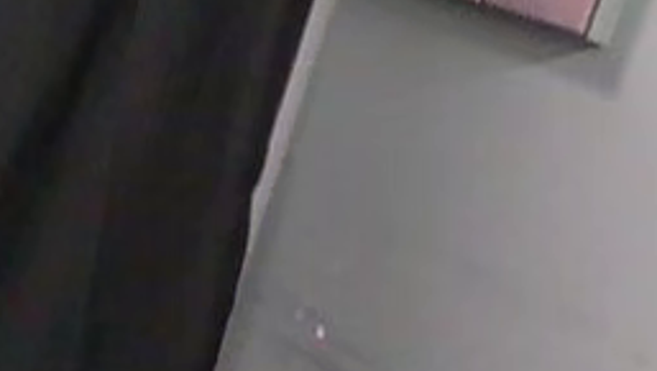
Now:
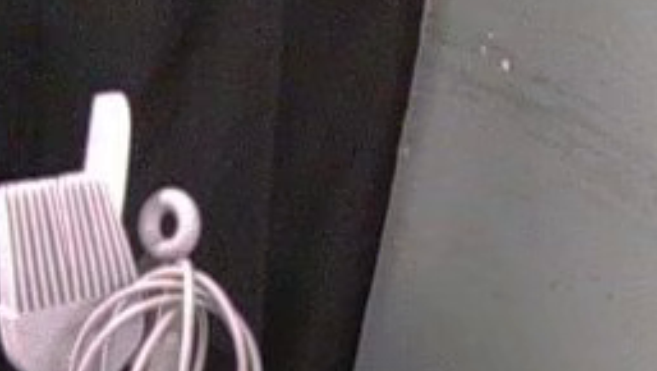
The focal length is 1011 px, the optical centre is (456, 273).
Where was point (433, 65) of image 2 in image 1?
[247, 322]
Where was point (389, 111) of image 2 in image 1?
[198, 366]
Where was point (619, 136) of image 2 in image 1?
out of view
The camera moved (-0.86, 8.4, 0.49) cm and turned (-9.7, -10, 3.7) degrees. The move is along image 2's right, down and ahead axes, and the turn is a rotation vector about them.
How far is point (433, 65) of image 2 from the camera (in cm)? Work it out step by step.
Same point in image 1: (247, 322)
Lens distortion: small
Corrected for the turn = (247, 322) rotated by (9.7, 10, -3.7) degrees = (424, 158)
Parallax in y = 158 − 65 = 93 px
Pixels from centre = 158 − 273 = -115 px
Depth = (focal length × move down − pixels from centre × move ahead) / parallax = (1011 × 8.4 − (-115) × 0.49) / 93 = (8492.4 − (-56.35)) / 93 = 8548.75 / 93 = 91.9 cm
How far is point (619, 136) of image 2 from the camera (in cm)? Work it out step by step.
Same point in image 1: out of view, so can't triangulate
Depth ≈ 78.6 cm
